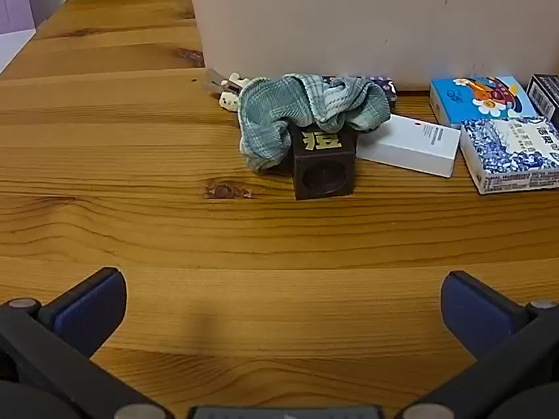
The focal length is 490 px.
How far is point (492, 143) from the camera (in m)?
0.272
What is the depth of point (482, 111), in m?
0.297
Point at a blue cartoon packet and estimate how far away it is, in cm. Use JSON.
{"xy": [479, 98], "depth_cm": 30.6}
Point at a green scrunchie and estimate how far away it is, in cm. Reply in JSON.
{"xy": [303, 116], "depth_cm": 25.5}
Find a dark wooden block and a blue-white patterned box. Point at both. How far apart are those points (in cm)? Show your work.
Dark wooden block: pixel (323, 164), depth ~ 26.3 cm
Blue-white patterned box: pixel (514, 155), depth ~ 26.2 cm
Difference in the image plane ~ 11.2 cm
Depth difference = 26.3 - 26.2 = 0.1 cm
Straight-line distance = sqrt(difference in the image plane**2 + depth difference**2) = sqrt(11.2**2 + 0.1**2) = 11.2 cm
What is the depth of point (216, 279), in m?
0.235
